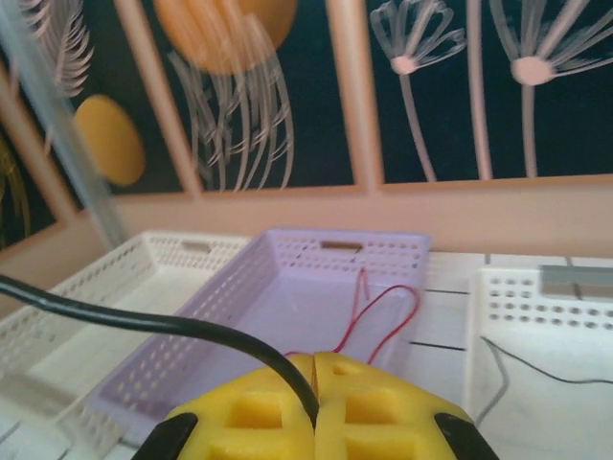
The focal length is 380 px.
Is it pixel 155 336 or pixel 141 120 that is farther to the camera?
pixel 141 120

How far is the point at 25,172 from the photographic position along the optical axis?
27.99 inches

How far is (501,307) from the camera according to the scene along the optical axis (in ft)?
1.325

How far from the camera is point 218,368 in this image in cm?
45.8

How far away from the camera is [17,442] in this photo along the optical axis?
42.2cm

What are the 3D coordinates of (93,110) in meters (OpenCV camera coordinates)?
(-0.415, -0.240, 0.731)

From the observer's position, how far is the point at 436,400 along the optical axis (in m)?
0.067

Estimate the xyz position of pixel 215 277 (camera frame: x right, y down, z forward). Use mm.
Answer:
(-119, 57, 494)

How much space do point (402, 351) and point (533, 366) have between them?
0.127 m

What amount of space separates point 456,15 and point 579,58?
0.475ft

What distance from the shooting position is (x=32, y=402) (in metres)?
0.467

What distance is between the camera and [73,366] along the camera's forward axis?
0.517 m

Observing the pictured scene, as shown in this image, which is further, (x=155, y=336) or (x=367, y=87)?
(x=367, y=87)

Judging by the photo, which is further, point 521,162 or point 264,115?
point 264,115

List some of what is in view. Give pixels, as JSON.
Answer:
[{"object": "black strand", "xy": [144, 320]}]

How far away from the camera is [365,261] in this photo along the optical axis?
1.749 ft

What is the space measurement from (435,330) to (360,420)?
1.327ft

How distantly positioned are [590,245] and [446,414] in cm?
57.3
